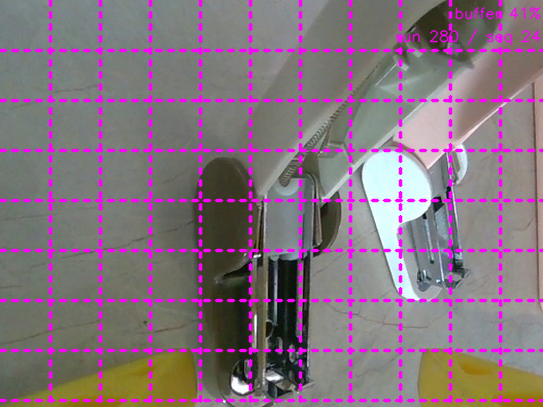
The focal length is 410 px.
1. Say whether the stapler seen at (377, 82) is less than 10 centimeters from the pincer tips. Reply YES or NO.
YES
